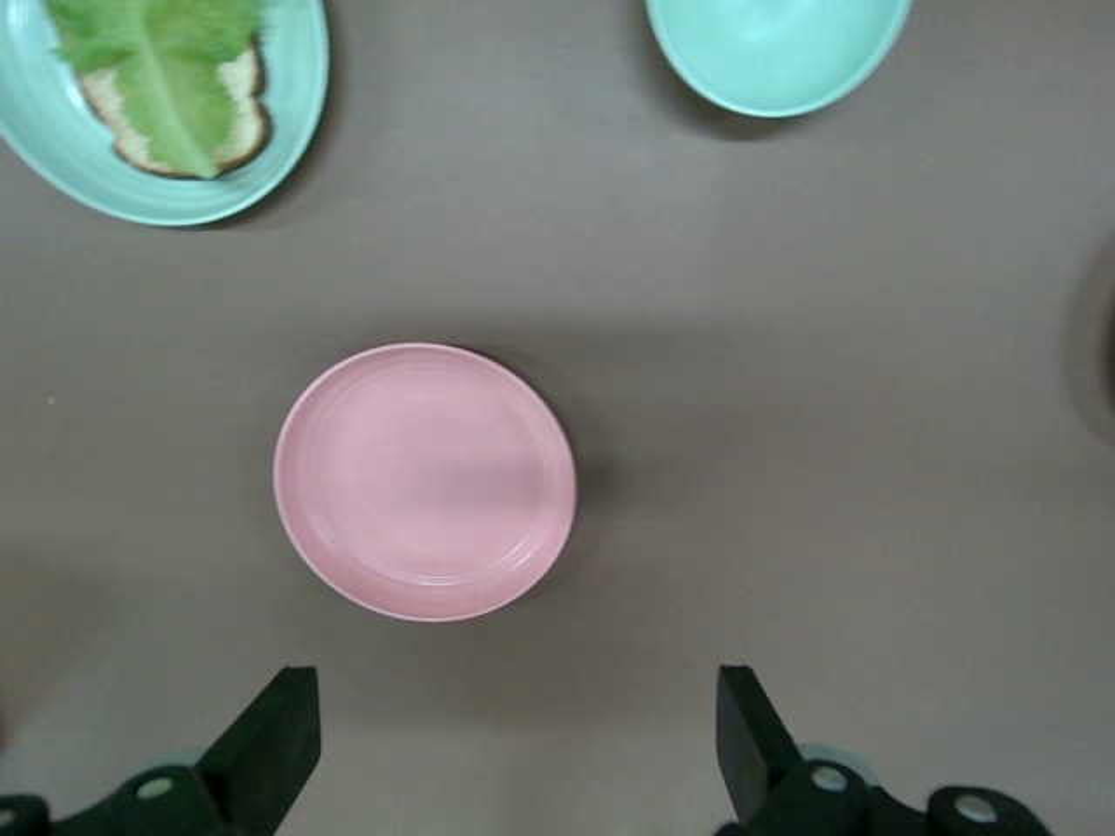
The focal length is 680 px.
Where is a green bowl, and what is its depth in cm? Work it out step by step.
Location: (772, 60)
Endpoints: (668, 59), (882, 59)
Size in the image = 882 - 668 = 214 px
Real size ≈ 11.1 cm
Depth = focal length · real size / size in the image = 680 · 11.1 / 214 = 35.3 cm
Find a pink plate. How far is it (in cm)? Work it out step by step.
Location: (427, 483)
Endpoints: (274, 482), (574, 482)
Size in the image = 574 - 274 = 300 px
Real size ≈ 19.8 cm
Depth = focal length · real size / size in the image = 680 · 19.8 / 300 = 44.9 cm
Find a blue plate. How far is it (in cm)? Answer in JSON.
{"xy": [47, 122], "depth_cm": 38.7}
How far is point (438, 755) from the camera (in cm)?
53.9
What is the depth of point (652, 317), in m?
0.438
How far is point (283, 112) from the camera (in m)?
0.394
